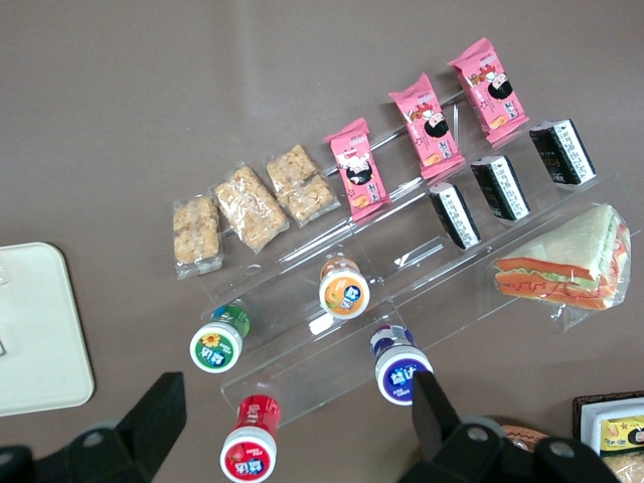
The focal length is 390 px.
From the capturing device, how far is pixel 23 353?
60.8 cm

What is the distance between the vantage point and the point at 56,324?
0.601 meters

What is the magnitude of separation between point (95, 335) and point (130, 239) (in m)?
0.167

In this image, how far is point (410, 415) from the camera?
2.054ft

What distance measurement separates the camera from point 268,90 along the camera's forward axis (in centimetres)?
55.4

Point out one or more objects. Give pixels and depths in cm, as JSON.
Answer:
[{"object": "wrapped sandwich", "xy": [565, 267], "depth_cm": 35.9}, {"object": "blue-lidded bottle", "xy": [399, 371], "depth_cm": 37.0}]

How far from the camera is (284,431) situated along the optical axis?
0.631m

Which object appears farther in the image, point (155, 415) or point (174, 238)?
point (174, 238)

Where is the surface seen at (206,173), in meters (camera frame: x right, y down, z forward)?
(-0.176, -0.101, 0.571)

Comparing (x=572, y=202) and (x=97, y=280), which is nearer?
(x=572, y=202)

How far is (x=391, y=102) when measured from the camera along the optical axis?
556mm

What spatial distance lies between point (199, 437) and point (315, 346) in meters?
0.249

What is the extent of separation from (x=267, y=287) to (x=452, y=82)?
405mm

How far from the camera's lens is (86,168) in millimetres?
569

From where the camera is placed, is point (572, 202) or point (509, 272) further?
point (572, 202)

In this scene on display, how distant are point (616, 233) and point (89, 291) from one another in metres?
0.700

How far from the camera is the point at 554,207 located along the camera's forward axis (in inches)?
20.09

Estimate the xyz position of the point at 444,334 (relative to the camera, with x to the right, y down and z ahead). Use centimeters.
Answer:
(18.1, 14.3, 59.7)
